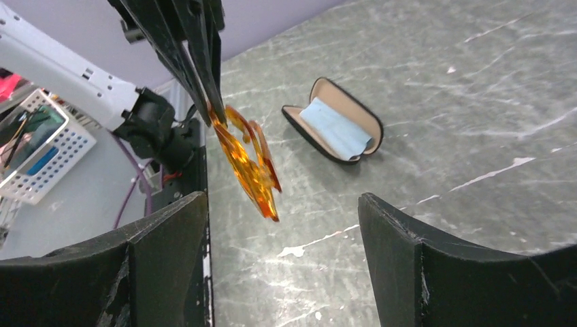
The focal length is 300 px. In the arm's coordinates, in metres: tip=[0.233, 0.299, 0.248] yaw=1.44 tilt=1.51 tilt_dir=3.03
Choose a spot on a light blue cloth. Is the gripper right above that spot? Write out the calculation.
Light blue cloth: at (341, 133)
Spot straight below the gripper: (361, 297)
Offset right in the picture ~ 0.004 m
Offset up in the picture ~ 0.223 m
Picture right, in the arm's axes = (cos(yaw), sin(yaw)) = (cos(1.44), sin(1.44)) = (0.130, 0.991)
Picture up, in the arm's axes = (-sin(yaw), cos(yaw)) = (-0.991, 0.130)
Move = offset right * picture right + offset up * picture up = 0.004 * (0.130, 0.991) + 0.223 * (-0.991, 0.130) = (-0.220, 0.033) m
Target = tip + move = (0.233, 0.299) + (-0.220, 0.033) = (0.013, 0.332) m
Distance to move = sqrt((-0.220)**2 + 0.033**2) = 0.222 m
Lined up (within 0.02 m)? 0.222 >= 0.02, so no
